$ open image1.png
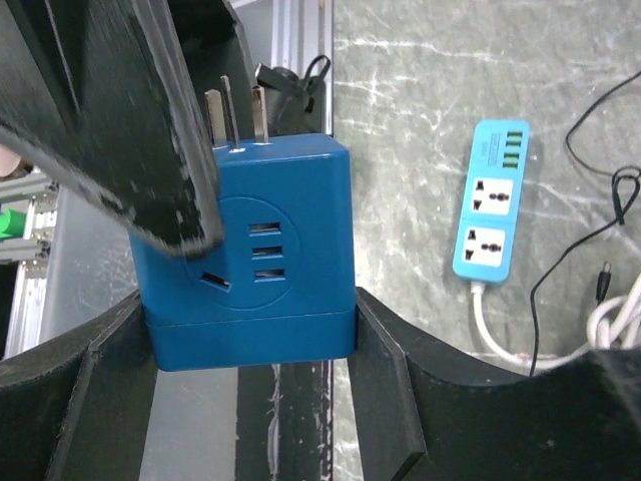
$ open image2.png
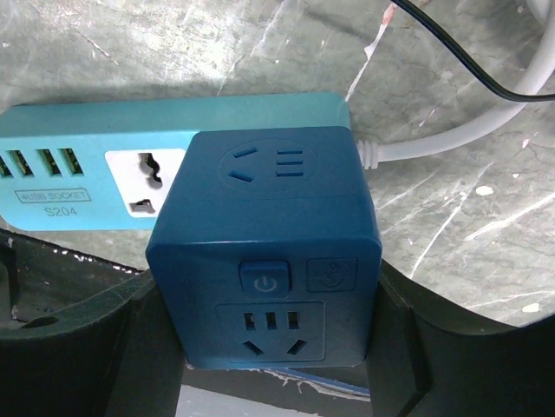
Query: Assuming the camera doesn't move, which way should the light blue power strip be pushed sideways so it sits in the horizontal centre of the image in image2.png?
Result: Right
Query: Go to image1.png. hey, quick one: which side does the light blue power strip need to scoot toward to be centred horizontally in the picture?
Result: Left
